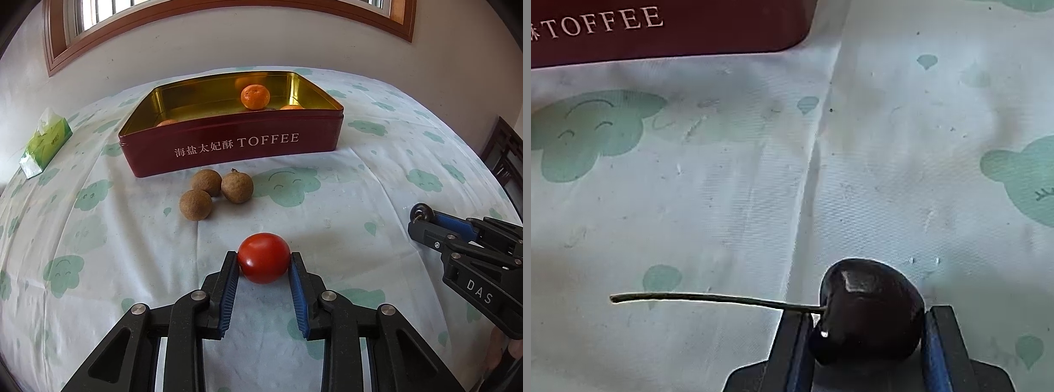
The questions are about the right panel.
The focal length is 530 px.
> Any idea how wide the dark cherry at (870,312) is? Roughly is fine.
1 inch
